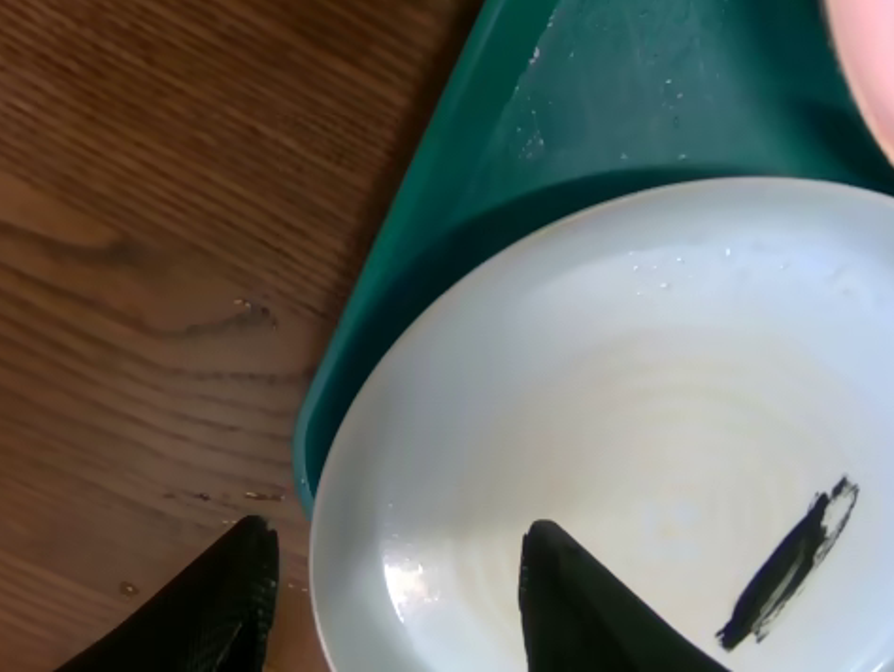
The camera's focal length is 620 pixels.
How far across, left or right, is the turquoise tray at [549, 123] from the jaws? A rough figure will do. 4 cm right
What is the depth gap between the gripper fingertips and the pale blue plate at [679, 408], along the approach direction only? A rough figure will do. 6 cm
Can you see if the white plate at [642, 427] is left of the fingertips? nope
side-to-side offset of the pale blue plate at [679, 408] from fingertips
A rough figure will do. 7 cm right
